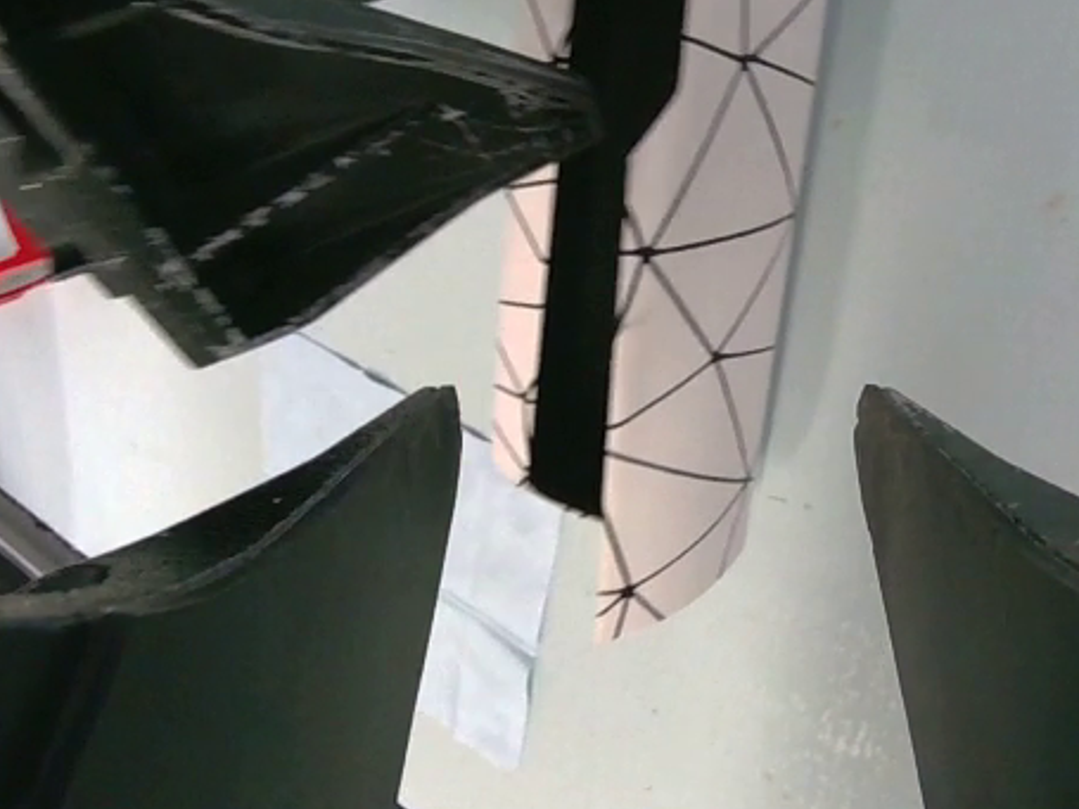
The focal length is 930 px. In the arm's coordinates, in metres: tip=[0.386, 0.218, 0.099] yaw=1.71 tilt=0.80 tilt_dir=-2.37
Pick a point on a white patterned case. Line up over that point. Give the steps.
White patterned case: at (717, 169)
Spot straight below the gripper: (842, 291)
Gap right in the picture ≈ -0.017 m
Gap up in the picture ≈ 0.031 m
Picture right, in the arm's axes = (cos(yaw), sin(yaw)) = (cos(1.71), sin(1.71)) = (-0.139, 0.990)
Picture up, in the arm's axes = (-sin(yaw), cos(yaw)) = (-0.990, -0.139)
Move = gap right × picture right + gap up × picture up = -0.017 × (-0.139, 0.990) + 0.031 × (-0.990, -0.139) = (-0.028, -0.021) m
Target = tip + move = (0.386, 0.218) + (-0.028, -0.021) = (0.358, 0.197) m
Distance to move = √((-0.028)² + (-0.021)²) = 0.035 m
Lined up to begin with (within 0.02 m)? 0.035 ≥ 0.02, so no
